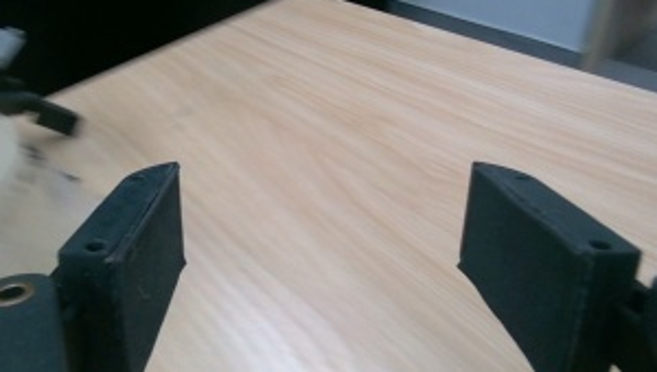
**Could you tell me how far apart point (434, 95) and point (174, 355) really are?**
roughly 30.4 centimeters

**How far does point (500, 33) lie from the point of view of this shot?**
That's 160.7 centimeters.

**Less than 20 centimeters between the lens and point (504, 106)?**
no

